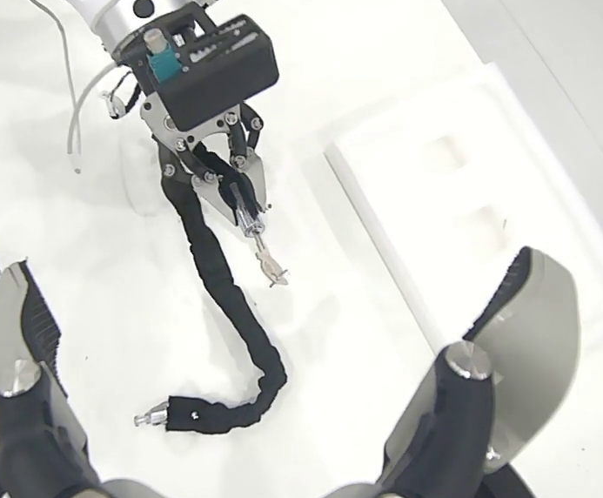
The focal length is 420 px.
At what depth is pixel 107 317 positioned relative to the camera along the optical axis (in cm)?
42.1

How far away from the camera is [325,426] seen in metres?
0.432

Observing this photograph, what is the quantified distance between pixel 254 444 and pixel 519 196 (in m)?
0.379

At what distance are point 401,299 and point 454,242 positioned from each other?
0.266 ft

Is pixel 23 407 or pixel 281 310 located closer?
pixel 23 407

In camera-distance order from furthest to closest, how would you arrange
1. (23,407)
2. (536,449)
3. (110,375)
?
1. (536,449)
2. (110,375)
3. (23,407)

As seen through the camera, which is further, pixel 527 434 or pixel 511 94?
pixel 511 94

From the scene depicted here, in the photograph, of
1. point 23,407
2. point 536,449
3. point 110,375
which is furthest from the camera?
point 536,449

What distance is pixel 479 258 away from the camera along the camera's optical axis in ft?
1.454

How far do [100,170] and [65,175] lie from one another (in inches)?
1.54

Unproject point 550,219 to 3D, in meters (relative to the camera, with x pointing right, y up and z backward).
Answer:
(0.259, 0.030, -0.454)

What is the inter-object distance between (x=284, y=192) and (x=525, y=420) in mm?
401

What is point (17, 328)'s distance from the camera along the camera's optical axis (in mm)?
90

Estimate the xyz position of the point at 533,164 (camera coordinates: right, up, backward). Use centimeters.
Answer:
(24.6, 8.9, -46.0)

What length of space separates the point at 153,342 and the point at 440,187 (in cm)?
34.3

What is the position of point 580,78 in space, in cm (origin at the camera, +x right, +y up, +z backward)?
(82.4, 50.1, -125.9)

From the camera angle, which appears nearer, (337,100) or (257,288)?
(257,288)

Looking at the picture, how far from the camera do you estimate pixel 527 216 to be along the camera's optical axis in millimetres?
454

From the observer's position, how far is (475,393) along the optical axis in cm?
7.8

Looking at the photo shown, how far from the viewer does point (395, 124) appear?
0.449m

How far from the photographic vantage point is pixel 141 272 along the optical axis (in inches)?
16.99

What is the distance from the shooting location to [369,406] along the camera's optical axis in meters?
0.440

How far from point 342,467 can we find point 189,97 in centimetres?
38.4
